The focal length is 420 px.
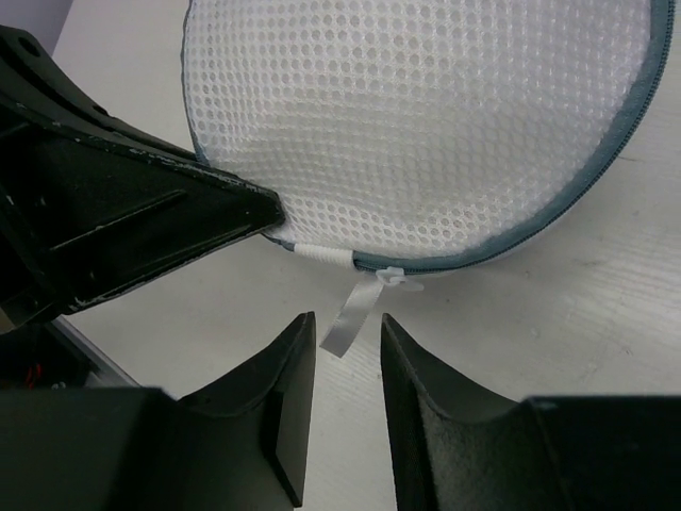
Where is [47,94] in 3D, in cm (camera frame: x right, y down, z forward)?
(-10.9, -6.1, 14.9)

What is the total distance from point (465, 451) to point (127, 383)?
39.4cm

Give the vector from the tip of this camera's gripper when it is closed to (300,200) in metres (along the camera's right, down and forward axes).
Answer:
(-0.017, -0.041, 0.007)

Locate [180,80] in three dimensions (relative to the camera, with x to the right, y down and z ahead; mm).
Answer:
(-170, -183, 418)

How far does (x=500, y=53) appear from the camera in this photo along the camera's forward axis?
0.390ft

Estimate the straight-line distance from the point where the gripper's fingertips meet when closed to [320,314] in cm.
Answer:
14.2

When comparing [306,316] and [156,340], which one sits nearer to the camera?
[306,316]

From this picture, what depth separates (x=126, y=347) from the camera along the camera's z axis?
0.384 metres

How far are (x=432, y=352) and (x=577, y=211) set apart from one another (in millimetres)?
111

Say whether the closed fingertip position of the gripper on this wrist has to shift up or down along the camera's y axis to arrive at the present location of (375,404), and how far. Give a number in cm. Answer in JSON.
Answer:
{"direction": "down", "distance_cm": 6.9}

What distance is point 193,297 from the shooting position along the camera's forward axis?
13.86 inches

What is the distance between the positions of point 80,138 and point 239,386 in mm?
109

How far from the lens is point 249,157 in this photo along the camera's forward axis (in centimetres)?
15.1

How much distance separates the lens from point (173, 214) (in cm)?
15.3

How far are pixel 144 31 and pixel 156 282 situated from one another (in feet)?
0.984

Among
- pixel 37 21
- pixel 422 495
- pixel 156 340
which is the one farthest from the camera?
pixel 37 21

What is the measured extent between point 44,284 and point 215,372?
19.7 cm

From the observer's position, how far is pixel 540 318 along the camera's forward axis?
222mm

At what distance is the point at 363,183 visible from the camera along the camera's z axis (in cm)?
14.4

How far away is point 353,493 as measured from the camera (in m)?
0.253

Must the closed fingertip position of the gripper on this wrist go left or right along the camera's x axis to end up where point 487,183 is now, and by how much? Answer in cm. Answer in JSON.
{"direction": "right", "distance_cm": 4.7}

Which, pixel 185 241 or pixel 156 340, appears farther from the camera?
pixel 156 340

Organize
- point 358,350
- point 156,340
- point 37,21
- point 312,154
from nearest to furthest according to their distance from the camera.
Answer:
point 312,154 → point 358,350 → point 156,340 → point 37,21

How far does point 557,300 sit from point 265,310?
7.72 inches

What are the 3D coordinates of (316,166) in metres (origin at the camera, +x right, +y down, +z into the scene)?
(-0.011, -0.033, 0.146)

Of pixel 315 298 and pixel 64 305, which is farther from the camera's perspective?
pixel 315 298

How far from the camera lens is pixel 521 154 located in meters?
0.132
